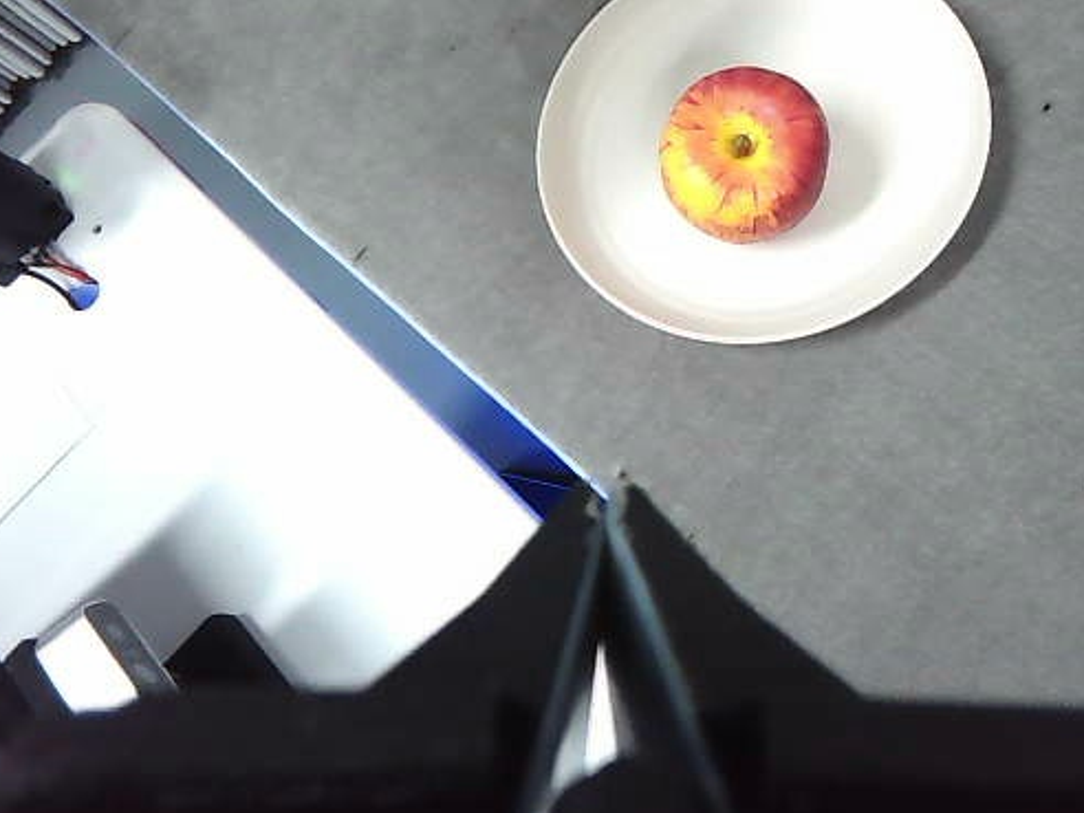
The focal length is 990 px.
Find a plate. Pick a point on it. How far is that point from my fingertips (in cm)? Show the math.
Where the fingertips would meet: at (615, 503), depth ≈ 13.4 cm
Plate: at (811, 7), depth ≈ 47.5 cm
Forward = object depth − fingertip depth = 47.5 − 13.4 = 34.1 cm
Right of the fingertips ≈ 9.3 cm
Down from the fingertips ≈ -17.1 cm
Distance = √(forward² + right² + down²) = √(34.1² + 9.3² + (-17.1)²) = 39.3 cm
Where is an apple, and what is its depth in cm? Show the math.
Location: (743, 150)
Opposite edges: (743, 67), (743, 241)
Apparent span = 241 − 67 = 174 px
Actual span ≈ 7.1 cm
Distance = focal length × actual span / apparent span = 990 × 7.1 / 174 = 40.4 cm
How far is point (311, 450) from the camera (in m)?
0.470
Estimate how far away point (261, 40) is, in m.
0.555
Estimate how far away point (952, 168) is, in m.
0.423
